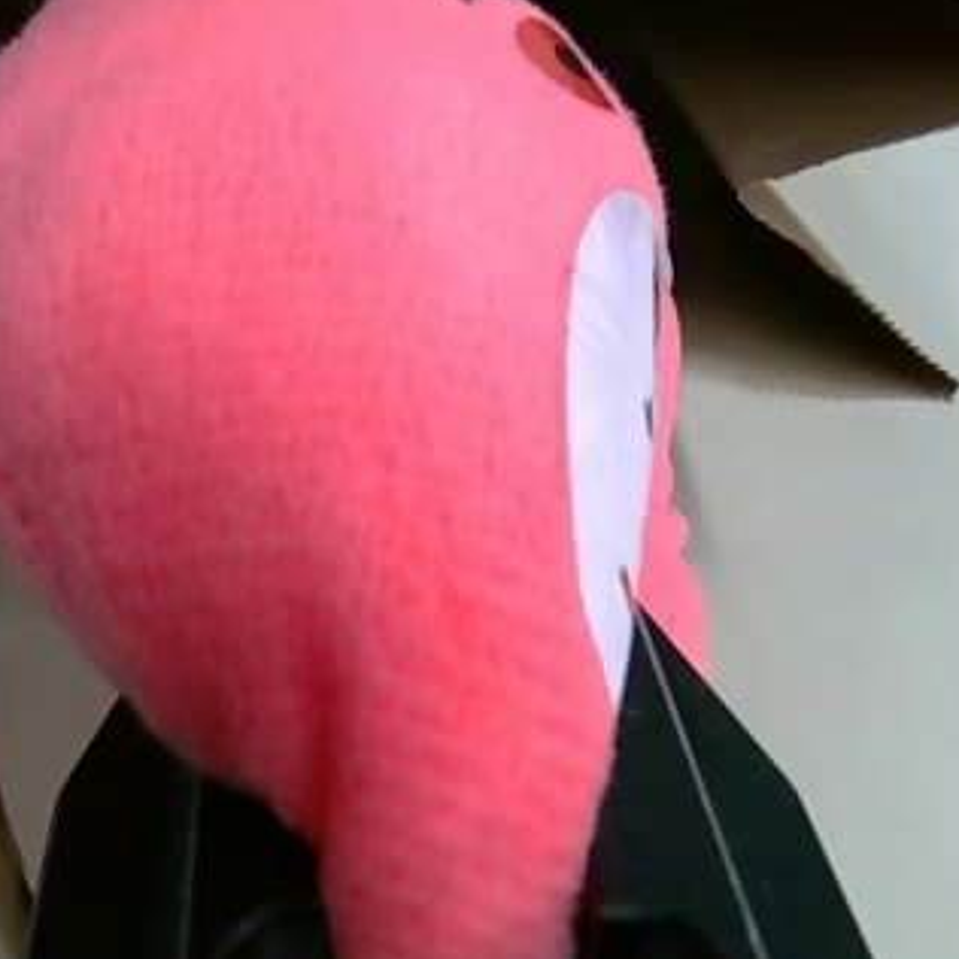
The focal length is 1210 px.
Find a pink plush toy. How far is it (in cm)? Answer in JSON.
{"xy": [301, 320], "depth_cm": 5.5}
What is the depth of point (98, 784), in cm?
6.3
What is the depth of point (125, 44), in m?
0.064
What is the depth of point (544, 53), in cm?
7.3
